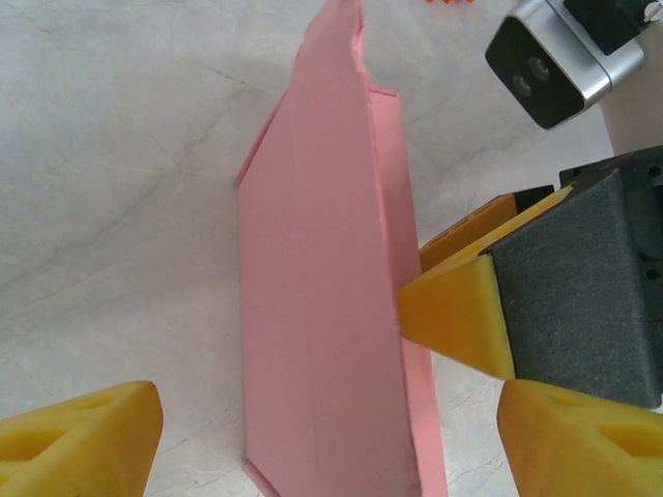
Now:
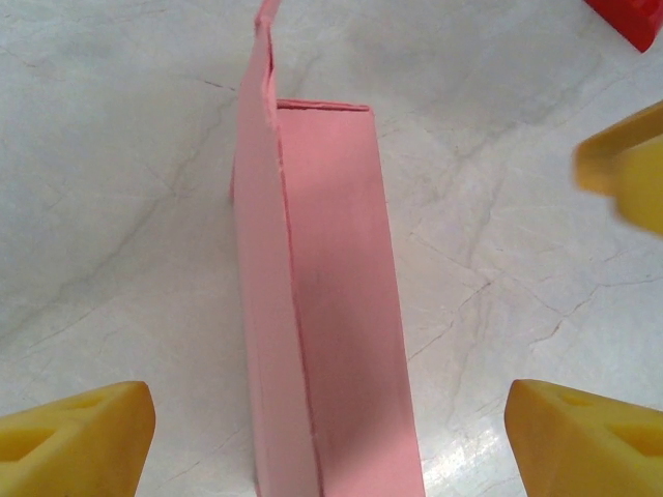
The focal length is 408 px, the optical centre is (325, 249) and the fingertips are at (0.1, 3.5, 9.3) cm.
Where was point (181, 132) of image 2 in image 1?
[191, 114]
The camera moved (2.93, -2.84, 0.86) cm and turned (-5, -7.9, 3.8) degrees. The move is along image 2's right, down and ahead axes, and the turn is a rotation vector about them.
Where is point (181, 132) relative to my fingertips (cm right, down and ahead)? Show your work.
In image 1: (191, 114)
Lens distortion: small
Corrected for the turn = (191, 114) rotated by (5, 7.9, -3.8) degrees = (238, 86)
Shift in x = 238 - 181 = 57 px
Pixels from centre = 238 - 325 = -87 px
Depth = (focal length * move right - pixels from centre * move ahead) / shift = (408 * 2.93 - (-87) * 0.86) / 57 = (1195.44 - (-74.82)) / 57 = 1270.26 / 57 = 22.3 cm
Right of the camera = (x - centre x) * depth / focal length = (181 - 325) * 22.3 / 408 = -7.9 cm
Down from the camera = (y - centre y) * depth / focal length = (132 - 249) * 22.3 / 408 = -6.4 cm
From the fingertips = (right, down, depth) - fingertips = (-7.9, -6.4, 22.3) - (0.1, 3.5, 9.3) = (-8.0, -9.9, 13.0) cm
Between the fingers? no
